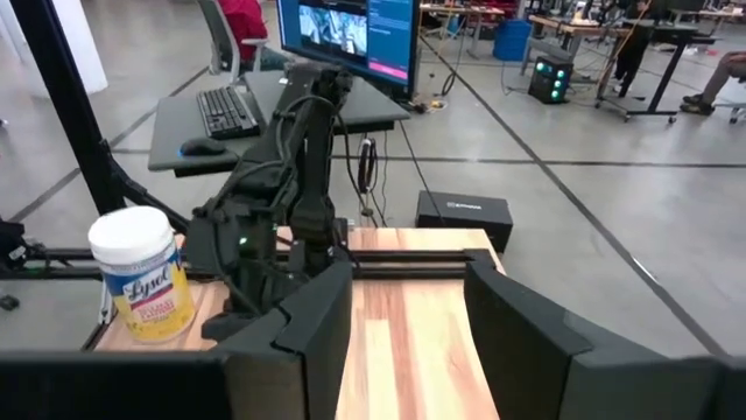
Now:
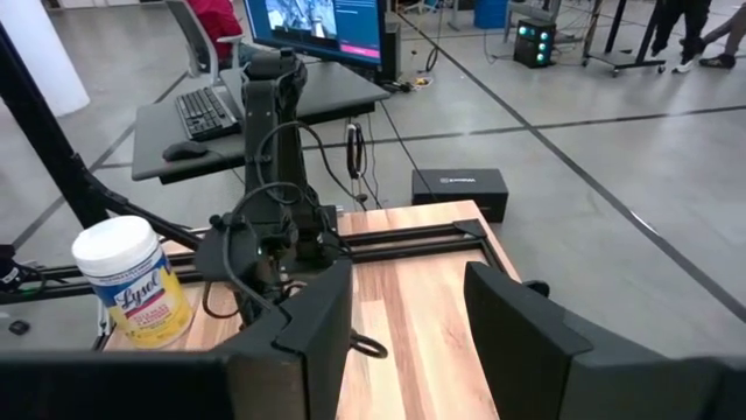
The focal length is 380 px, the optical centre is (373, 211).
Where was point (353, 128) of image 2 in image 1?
[368, 143]
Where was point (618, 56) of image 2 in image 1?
[631, 102]
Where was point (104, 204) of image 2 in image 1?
[123, 192]
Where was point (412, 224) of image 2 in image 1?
[421, 247]
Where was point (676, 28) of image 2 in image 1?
[692, 82]
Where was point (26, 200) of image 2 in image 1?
[31, 175]
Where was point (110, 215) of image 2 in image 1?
[127, 203]
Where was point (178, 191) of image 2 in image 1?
[185, 185]
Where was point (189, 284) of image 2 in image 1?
[195, 281]
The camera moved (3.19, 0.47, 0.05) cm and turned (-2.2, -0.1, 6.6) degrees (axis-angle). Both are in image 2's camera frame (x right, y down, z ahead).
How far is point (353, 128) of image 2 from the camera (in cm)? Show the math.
Same point in image 1: (368, 143)
Lens distortion: small
Without the rotation = (368, 143) rotated by (2.2, 0.1, -6.6) degrees = (360, 129)
Shift in x = 360 - 353 = 7 px, too small to triangulate
Estimated depth ≈ 167.3 cm
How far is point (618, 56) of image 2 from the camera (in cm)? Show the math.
Same point in image 1: (631, 102)
Lens distortion: small
Without the rotation = (631, 102) rotated by (2.2, 0.1, -6.6) degrees = (620, 56)
Shift in x = 620 - 618 = 2 px, too small to triangulate
Estimated depth ≈ 451.3 cm
